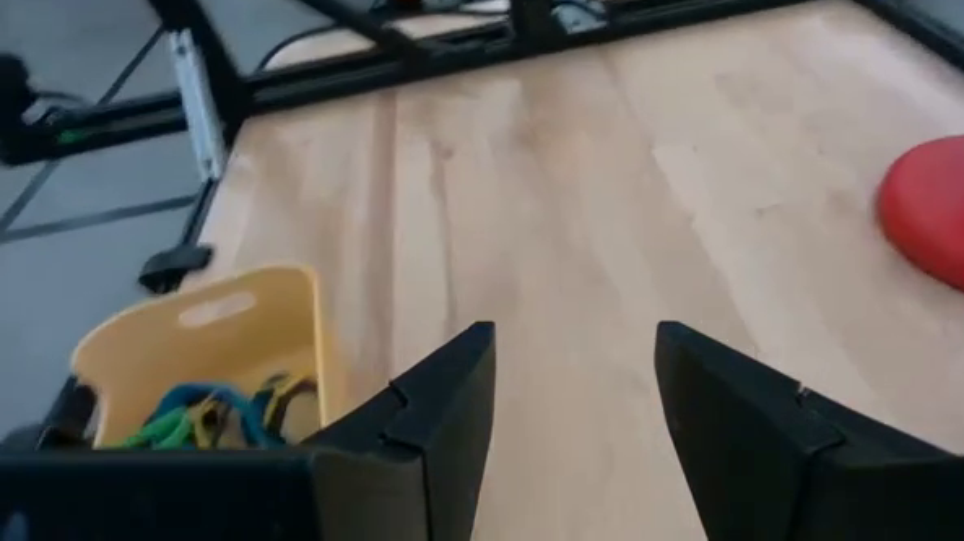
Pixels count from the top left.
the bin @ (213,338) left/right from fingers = Left: 8.2in.
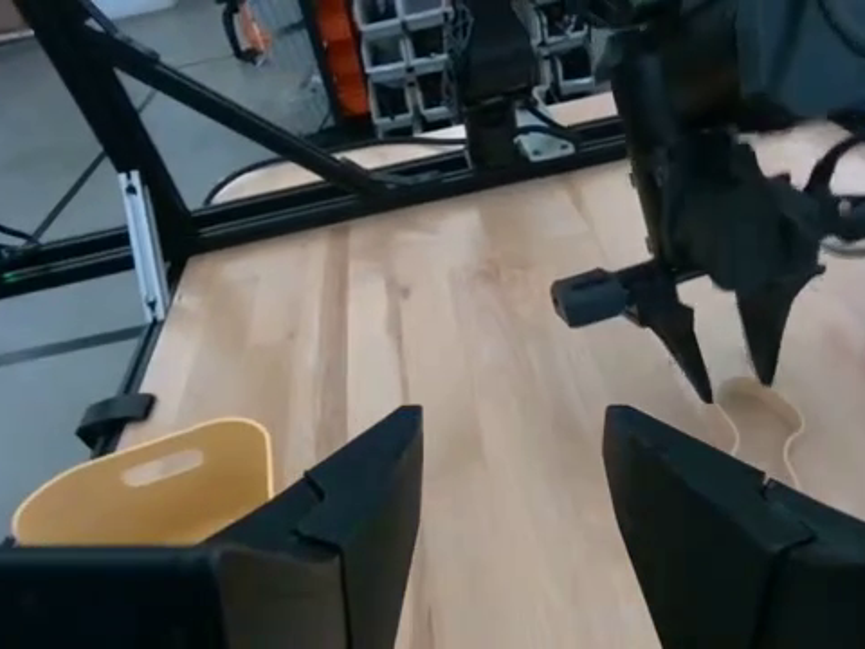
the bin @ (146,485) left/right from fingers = Left: 7.6in.
